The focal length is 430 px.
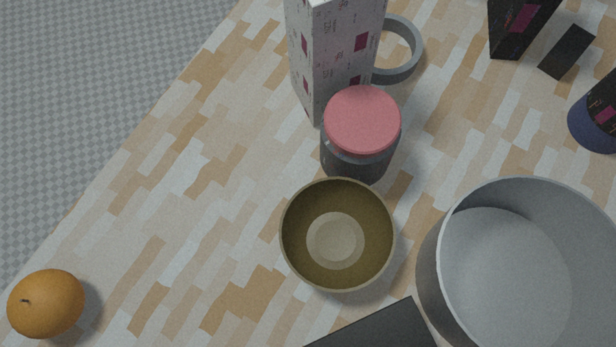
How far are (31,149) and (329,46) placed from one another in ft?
4.931

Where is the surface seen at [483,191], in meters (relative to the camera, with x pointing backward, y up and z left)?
(-0.424, -0.018, -0.173)

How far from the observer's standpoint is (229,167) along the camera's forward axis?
50.7 cm

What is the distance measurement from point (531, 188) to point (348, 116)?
0.190m

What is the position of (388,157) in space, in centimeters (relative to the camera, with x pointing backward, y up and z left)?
(-42.9, 1.6, -8.0)

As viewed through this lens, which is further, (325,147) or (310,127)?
(310,127)

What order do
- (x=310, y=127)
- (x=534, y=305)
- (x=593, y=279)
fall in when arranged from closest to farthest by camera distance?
(x=593, y=279)
(x=534, y=305)
(x=310, y=127)

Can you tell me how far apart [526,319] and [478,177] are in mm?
158

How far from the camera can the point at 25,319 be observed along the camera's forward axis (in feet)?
1.298

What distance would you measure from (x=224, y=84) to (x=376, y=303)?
32.0 centimetres

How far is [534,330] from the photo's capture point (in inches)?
17.19

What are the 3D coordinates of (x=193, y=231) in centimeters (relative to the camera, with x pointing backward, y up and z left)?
(-48.2, -6.5, 12.8)

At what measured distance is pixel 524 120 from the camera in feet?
1.714

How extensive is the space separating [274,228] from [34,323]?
0.243 metres

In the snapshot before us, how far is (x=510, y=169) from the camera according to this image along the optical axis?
0.501m

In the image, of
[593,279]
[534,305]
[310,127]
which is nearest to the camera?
[593,279]

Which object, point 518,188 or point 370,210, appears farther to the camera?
point 370,210

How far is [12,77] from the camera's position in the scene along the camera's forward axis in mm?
1619

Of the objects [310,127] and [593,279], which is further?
[310,127]

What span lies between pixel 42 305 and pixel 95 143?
1.249 meters

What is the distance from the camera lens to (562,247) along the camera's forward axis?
456mm

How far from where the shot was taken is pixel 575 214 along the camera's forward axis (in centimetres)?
41.3

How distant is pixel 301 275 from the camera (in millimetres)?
417
